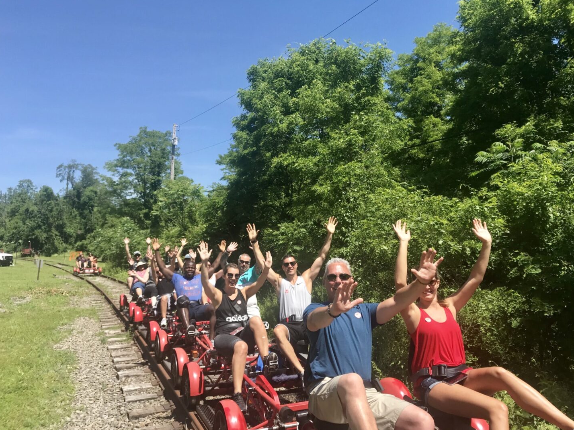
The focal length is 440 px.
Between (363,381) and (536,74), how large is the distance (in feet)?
38.8

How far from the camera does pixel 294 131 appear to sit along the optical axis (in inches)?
681

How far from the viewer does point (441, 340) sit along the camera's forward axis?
3.44m

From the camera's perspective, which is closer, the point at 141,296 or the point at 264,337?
the point at 264,337

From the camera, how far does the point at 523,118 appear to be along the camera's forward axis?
11.6 meters

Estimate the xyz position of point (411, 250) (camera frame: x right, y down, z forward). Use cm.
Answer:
(190, 55, 679)

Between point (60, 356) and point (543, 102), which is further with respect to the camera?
point (543, 102)

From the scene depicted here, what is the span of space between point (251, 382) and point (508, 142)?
6.90 m

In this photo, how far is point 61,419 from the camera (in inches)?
224

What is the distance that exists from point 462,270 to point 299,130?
10.4 m

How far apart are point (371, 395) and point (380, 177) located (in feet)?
25.6

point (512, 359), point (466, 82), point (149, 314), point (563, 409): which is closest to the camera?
point (563, 409)

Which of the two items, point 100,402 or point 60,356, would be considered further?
point 60,356

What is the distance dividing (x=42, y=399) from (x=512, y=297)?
6625 millimetres

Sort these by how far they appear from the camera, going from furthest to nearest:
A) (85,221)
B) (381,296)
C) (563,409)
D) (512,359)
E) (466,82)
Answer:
1. (85,221)
2. (466,82)
3. (381,296)
4. (512,359)
5. (563,409)

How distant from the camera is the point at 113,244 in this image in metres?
37.8

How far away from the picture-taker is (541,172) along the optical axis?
626 cm

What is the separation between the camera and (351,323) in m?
3.33

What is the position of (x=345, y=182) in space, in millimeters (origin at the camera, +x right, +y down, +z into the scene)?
(1349, -766, 10293)

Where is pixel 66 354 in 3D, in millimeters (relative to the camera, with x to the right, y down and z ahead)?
(-4427, 2795, 8895)

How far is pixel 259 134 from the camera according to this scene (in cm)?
1840

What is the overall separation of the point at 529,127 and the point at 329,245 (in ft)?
19.0

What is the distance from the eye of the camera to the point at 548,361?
5598 millimetres
